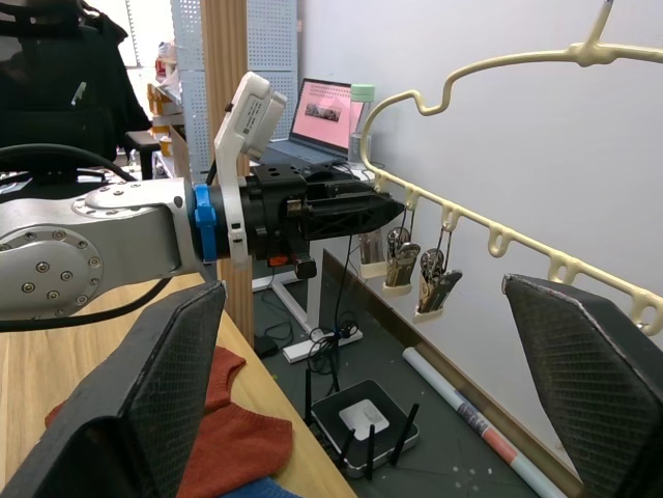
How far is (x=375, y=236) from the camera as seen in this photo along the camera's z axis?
0.989 ft

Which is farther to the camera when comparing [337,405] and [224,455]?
[337,405]

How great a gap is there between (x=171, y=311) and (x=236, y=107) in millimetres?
189

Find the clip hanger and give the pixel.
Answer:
[486, 223]

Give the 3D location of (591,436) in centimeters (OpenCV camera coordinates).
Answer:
(4.6, 3.4, 7.2)

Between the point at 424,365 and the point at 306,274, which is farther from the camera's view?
the point at 424,365

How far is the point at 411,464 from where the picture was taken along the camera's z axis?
985 mm

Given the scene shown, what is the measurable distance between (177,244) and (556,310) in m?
0.22

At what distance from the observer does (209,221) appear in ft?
0.80

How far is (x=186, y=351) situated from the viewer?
3.08 inches

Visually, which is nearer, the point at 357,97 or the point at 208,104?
the point at 208,104

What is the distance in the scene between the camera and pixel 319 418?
1.01 meters

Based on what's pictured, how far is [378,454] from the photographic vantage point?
3.112 feet

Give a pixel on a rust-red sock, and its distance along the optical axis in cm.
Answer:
(232,437), 37.6 cm

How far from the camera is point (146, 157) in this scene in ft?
4.06

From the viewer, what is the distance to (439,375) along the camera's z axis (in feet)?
3.97

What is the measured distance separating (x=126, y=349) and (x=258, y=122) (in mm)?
203

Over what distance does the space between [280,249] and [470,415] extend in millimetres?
1024

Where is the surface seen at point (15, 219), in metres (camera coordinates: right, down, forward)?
(-0.164, -0.014, 0.204)
